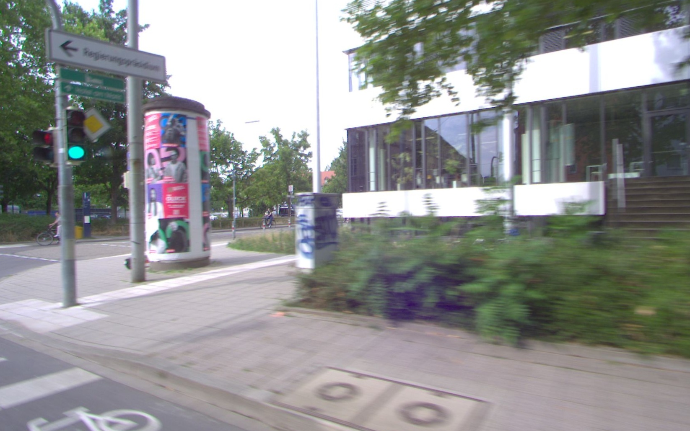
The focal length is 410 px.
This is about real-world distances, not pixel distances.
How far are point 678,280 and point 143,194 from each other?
29.9 feet

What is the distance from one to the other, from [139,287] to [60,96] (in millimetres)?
3536

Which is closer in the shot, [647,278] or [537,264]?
[537,264]

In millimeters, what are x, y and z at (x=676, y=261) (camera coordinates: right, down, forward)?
(3647, 490, 4396)

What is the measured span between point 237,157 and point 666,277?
3919 centimetres

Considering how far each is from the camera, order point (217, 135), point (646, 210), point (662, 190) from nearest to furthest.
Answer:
point (646, 210) < point (662, 190) < point (217, 135)

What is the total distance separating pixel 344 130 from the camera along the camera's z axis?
2039cm

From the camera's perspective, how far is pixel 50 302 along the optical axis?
7.26m

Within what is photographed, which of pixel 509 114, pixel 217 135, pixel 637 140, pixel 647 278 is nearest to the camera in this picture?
pixel 647 278

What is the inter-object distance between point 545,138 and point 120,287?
48.8 ft

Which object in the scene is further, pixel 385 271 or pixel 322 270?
pixel 322 270

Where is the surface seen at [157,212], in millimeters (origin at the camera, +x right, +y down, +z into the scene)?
(-4524, -79, 10136)

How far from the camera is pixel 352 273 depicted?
17.7 feet

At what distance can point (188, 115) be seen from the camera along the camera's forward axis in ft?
33.7

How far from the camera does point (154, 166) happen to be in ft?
33.5

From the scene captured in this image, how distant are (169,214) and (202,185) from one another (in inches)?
41.3

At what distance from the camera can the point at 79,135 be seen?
690 cm

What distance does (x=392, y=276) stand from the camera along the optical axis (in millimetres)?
4889

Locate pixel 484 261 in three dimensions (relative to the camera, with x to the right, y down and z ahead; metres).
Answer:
(1.59, 0.51, 4.62)

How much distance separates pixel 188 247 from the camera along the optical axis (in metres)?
10.3

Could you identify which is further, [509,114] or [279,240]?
[279,240]

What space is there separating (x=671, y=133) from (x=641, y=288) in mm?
21458

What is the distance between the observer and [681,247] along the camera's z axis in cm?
457
